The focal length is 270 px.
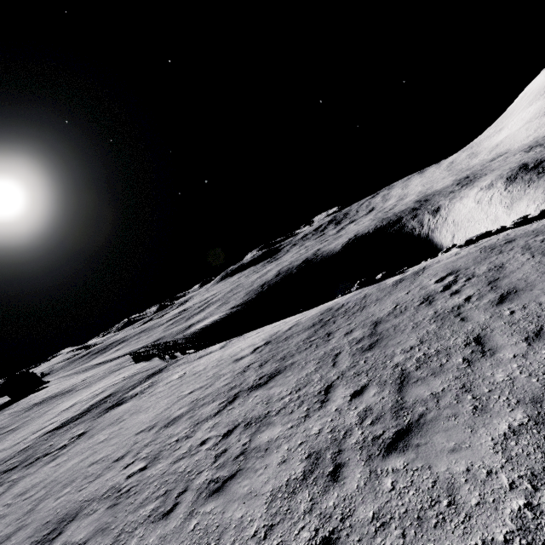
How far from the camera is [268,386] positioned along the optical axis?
999cm

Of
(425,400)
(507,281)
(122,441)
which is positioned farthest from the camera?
(122,441)

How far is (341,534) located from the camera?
4.15 meters

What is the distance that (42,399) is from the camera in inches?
1452

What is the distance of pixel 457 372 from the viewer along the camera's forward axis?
619cm

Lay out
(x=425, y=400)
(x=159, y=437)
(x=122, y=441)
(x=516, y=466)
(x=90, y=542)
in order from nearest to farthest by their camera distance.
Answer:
(x=516, y=466) → (x=425, y=400) → (x=90, y=542) → (x=159, y=437) → (x=122, y=441)

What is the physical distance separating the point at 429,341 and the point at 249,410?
602cm

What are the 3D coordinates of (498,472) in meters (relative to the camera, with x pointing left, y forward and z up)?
(-3.28, 3.95, -2.90)

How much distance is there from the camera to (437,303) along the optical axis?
9898mm

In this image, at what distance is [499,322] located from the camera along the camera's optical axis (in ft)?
23.6

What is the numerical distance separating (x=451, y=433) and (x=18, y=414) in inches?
1862

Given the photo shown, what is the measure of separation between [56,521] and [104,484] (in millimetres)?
1339

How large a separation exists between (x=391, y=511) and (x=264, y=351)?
33.2 feet

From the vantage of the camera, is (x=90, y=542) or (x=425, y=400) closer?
(x=425, y=400)

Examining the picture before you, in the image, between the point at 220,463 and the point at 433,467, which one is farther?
the point at 220,463

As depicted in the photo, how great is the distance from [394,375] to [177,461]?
680 cm

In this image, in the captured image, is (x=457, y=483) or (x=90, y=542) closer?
(x=457, y=483)

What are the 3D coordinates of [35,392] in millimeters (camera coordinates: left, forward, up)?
(52735, 60594, -26604)

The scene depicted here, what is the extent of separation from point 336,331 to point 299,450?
6.24 m

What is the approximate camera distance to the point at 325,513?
458 centimetres

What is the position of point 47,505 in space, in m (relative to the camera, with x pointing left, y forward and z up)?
(7.77, 9.40, -8.03)

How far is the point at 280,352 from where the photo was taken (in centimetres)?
1266

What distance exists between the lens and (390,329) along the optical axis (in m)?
9.66
